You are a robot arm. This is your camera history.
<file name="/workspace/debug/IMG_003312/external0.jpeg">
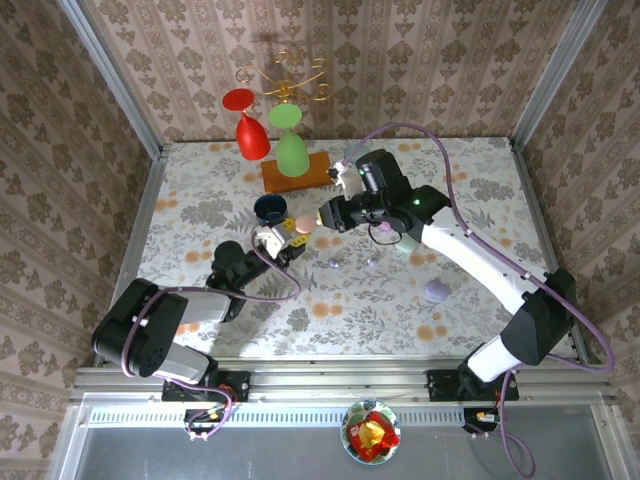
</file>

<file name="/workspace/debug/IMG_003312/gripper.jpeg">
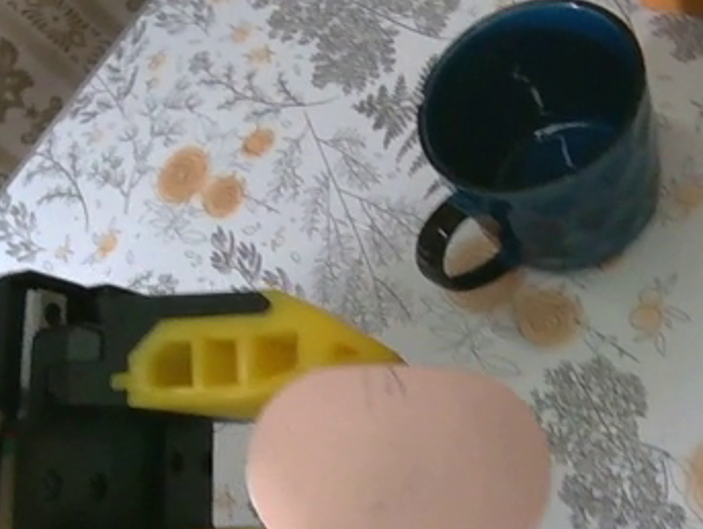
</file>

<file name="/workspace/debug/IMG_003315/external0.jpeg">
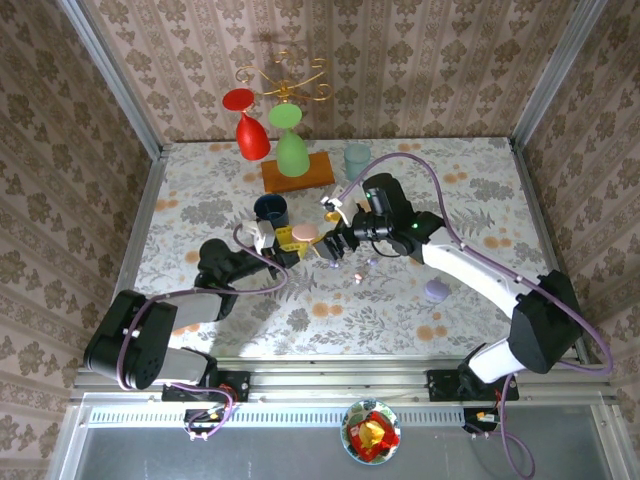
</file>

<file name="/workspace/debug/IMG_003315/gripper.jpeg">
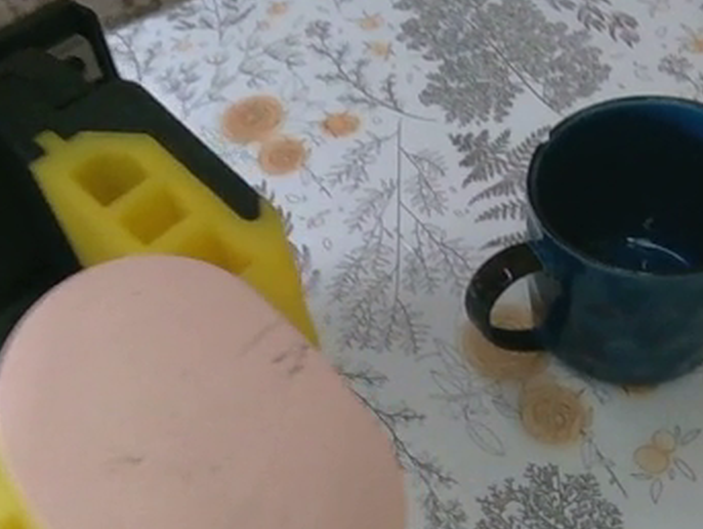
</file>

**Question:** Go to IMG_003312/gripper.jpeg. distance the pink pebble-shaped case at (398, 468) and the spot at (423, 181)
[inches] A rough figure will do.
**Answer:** 12 inches

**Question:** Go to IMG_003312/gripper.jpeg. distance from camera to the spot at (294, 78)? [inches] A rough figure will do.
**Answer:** 20 inches

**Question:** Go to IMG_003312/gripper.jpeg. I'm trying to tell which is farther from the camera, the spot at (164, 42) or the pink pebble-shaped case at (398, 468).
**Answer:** The spot at (164, 42)

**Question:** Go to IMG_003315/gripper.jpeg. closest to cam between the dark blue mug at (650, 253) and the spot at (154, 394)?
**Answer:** The spot at (154, 394)

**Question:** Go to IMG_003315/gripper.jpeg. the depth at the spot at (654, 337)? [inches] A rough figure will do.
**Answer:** 12 inches

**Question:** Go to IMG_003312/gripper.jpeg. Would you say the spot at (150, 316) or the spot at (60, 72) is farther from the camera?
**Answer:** The spot at (60, 72)

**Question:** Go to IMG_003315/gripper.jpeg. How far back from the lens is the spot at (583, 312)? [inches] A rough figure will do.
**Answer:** 12 inches

